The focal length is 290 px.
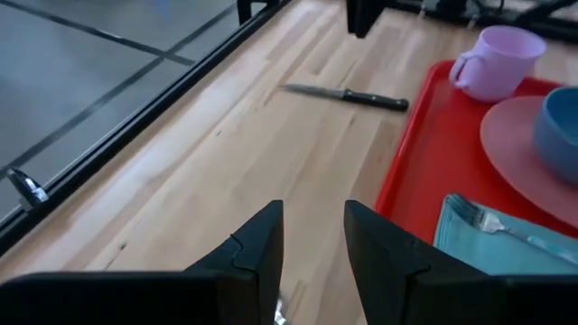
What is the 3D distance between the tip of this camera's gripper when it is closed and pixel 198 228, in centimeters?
26.6

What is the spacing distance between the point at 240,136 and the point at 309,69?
0.671 ft

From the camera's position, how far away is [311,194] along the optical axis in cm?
37.0

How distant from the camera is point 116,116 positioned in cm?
171.3

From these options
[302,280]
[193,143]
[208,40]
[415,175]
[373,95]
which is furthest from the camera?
[208,40]

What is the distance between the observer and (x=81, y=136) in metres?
1.615

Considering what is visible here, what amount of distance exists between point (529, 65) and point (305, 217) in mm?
386

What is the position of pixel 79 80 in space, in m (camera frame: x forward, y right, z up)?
(1.937, -1.414, 0.562)

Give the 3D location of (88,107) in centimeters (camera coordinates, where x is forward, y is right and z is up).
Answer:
(176.7, -123.9, 34.7)

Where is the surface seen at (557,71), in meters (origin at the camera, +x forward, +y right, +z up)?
(0.529, 0.488, 0.170)

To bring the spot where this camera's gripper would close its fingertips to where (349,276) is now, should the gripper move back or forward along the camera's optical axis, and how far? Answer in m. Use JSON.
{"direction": "forward", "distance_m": 0.197}

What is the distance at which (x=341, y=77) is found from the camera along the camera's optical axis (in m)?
0.525

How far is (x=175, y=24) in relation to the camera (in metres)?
2.405

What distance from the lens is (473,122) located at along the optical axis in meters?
0.447

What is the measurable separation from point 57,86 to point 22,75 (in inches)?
12.74

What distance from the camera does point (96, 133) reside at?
1.634 m

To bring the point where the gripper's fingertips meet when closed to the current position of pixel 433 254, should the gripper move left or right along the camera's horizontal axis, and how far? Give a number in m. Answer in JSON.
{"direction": "right", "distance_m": 0.022}

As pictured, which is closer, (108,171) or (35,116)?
(108,171)

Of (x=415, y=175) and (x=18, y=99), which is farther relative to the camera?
(x=18, y=99)

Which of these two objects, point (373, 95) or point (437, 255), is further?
point (373, 95)

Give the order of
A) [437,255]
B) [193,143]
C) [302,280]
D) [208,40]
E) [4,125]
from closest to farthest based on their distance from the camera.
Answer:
[437,255]
[302,280]
[193,143]
[4,125]
[208,40]

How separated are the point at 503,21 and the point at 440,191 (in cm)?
49.4

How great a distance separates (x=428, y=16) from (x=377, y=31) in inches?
5.77

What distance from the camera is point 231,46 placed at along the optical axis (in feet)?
1.884

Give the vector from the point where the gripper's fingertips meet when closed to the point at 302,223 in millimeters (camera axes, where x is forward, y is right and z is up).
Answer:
(236, 3, -50)

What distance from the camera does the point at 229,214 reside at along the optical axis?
1.157ft

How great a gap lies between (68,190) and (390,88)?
50.5 centimetres
